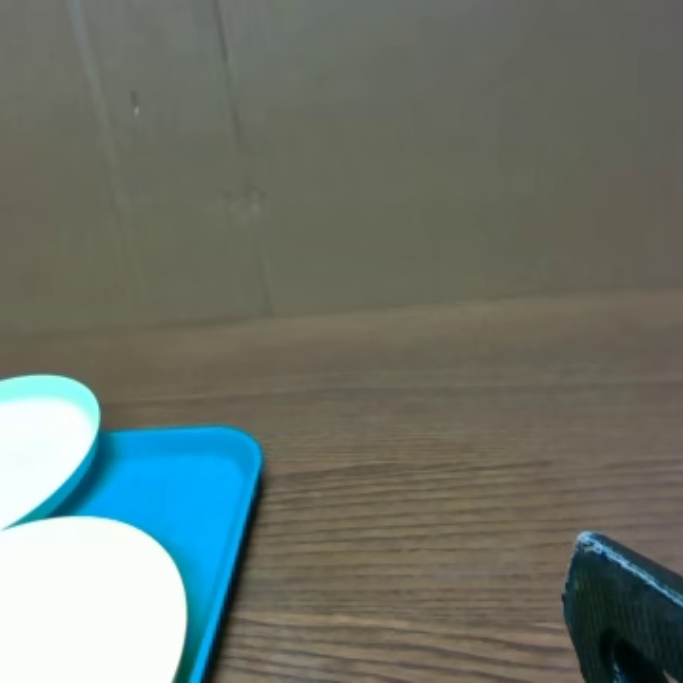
Ignoring sideways offset, the tray @ (217, 473) is ahead of the fingertips along the gripper's axis by 275 mm.
The left/right gap between the gripper fingers and the tray @ (217, 473) measures 37 mm left.
